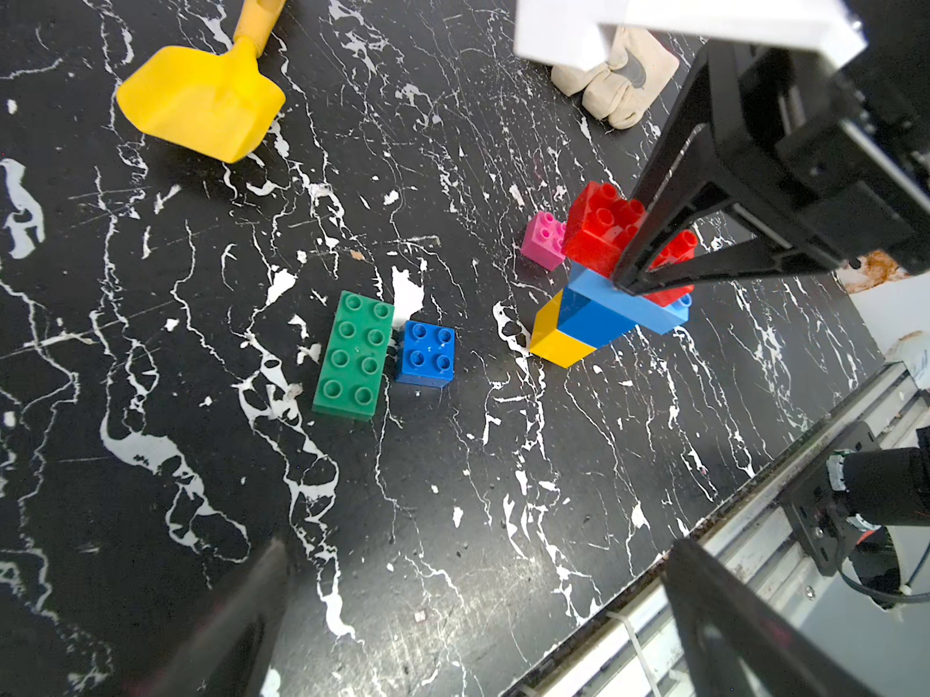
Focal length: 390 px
If the pink brick @ 541,248 were moved to exactly where the green brick @ 347,393 is, would it look bigger in the photo?

Yes.

Pulling the light blue block @ 657,318 to centre it in the picture: is the leading edge its left or right side?

Left.

Scanning the photo from the right edge inward, does the light blue block @ 657,318 show up later than the green brick @ 347,393?

No.

A guess about which side of the green brick @ 347,393 the pink brick @ 541,248 is on turned out incorrect. Which side was guessed, left or right?

Left.

Gripper's leading side when heading for the pink brick @ 541,248, camera view: right or left?

Right.

